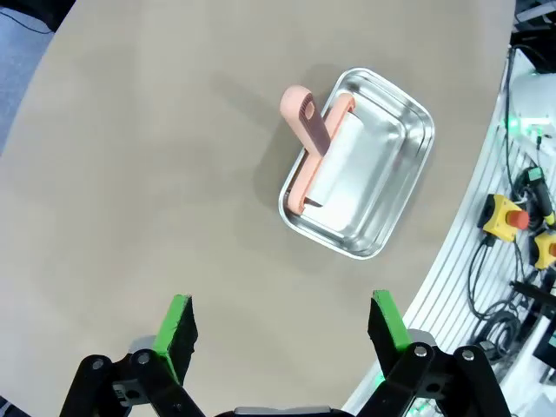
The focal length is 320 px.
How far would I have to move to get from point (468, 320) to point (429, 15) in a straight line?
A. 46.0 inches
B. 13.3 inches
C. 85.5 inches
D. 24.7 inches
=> D. 24.7 inches
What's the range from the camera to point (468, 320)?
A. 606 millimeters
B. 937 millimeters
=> A. 606 millimeters
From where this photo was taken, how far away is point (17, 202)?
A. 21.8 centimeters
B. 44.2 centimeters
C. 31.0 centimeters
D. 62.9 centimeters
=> C. 31.0 centimeters
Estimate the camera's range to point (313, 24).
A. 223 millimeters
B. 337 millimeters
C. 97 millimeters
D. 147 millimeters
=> B. 337 millimeters
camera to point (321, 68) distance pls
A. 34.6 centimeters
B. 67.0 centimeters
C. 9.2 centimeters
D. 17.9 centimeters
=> A. 34.6 centimeters
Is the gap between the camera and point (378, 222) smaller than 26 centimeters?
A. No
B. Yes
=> A. No
